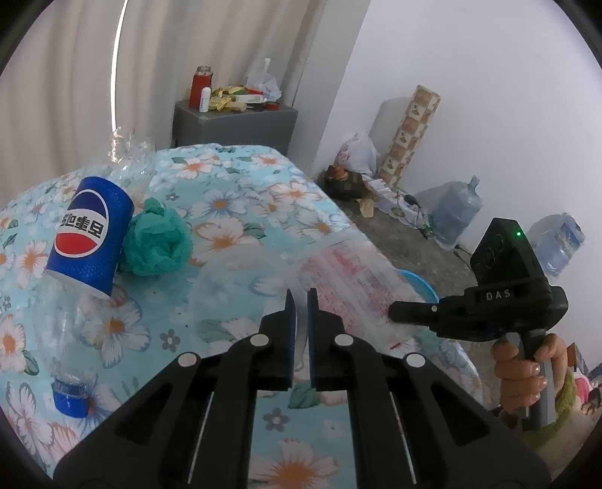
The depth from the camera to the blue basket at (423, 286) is 27.1 inches.
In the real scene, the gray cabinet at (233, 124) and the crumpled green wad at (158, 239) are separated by 33.4 inches, point to point.
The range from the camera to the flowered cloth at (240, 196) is 11.2 inches.
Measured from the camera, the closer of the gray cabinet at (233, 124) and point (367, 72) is the gray cabinet at (233, 124).
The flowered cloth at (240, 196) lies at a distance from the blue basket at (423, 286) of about 26.2 inches.
